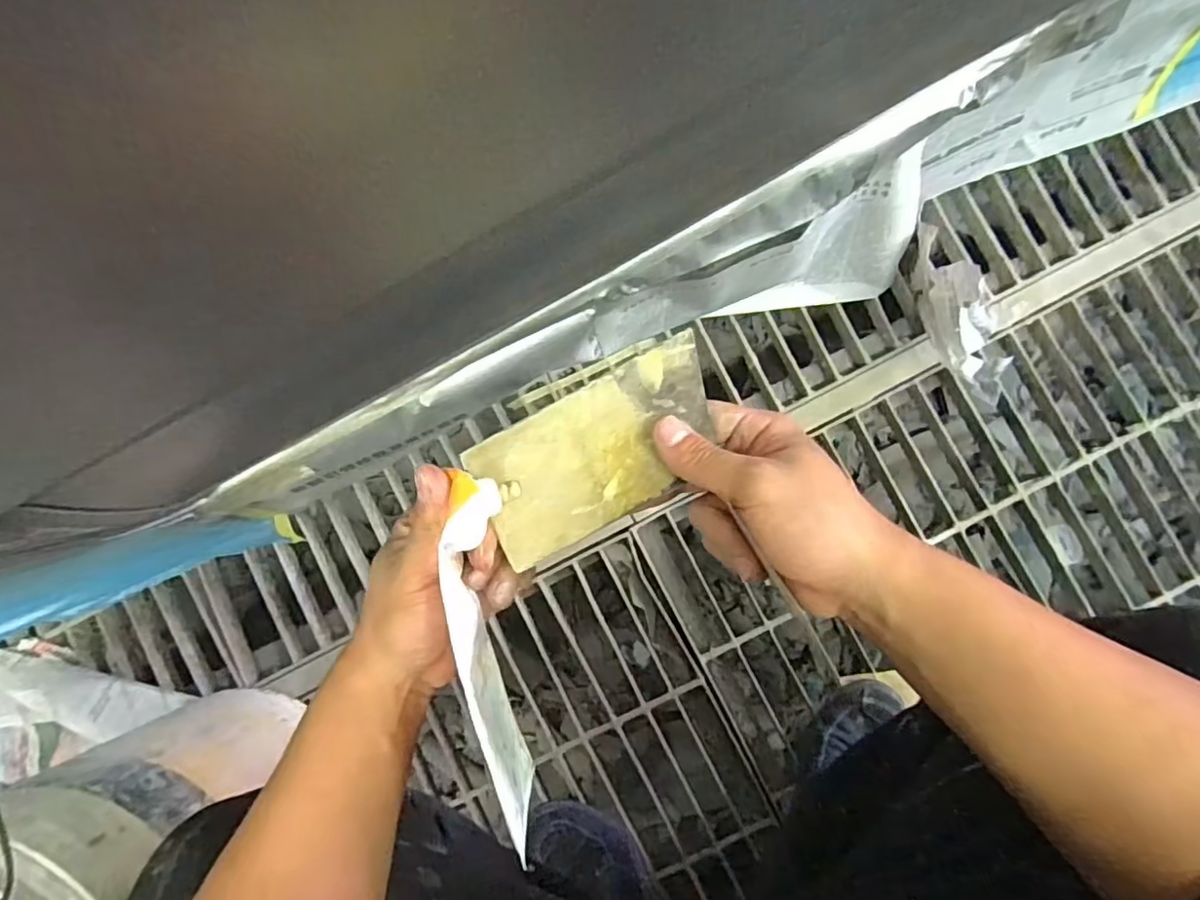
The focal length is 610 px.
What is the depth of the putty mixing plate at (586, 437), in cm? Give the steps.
Edges: (493, 526), (707, 400)
Physical size ≈ 13.5 cm
Size in pixels = √((707 - 493)² + (526 - 400)²) = 248 px
Distance from the camera = focal length · physical size / size in pixels = 610 · 13.5 / 248 = 33.2 cm
